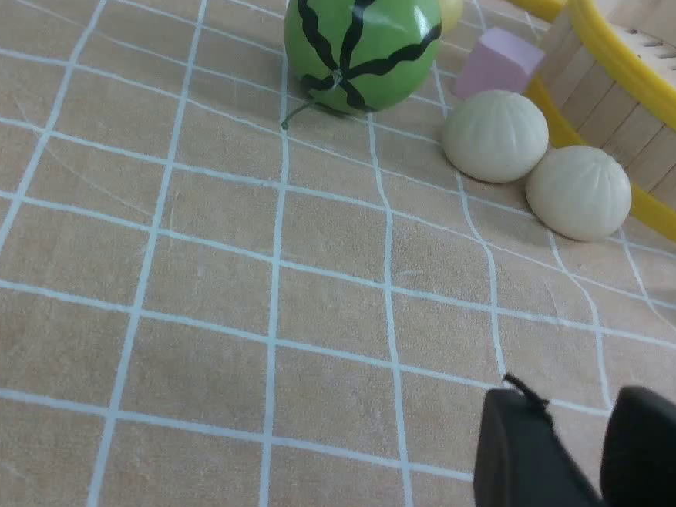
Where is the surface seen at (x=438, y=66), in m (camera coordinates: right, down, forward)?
(0.061, -0.115, 0.435)

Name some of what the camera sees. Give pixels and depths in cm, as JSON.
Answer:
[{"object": "cloth", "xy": [35, 303], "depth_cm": 21.6}]

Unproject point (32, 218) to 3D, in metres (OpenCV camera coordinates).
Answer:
(-0.106, -0.012, 0.238)

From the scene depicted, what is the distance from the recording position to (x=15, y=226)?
0.764 feet

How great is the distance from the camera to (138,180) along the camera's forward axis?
269mm

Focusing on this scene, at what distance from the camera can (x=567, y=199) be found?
346 millimetres

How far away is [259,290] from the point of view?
25.7 cm

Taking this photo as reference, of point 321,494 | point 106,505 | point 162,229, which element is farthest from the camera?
point 162,229

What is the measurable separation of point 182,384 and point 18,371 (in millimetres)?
48

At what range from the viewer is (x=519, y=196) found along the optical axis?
0.370 metres

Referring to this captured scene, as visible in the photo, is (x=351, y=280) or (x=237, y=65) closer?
(x=351, y=280)

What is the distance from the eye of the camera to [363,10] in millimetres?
311

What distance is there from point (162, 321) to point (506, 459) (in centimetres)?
15.7

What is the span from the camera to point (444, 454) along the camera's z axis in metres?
0.241

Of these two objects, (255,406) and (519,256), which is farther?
(519,256)

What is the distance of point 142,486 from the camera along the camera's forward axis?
0.630 ft

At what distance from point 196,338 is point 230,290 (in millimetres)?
26

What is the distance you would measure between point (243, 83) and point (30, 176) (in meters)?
0.125
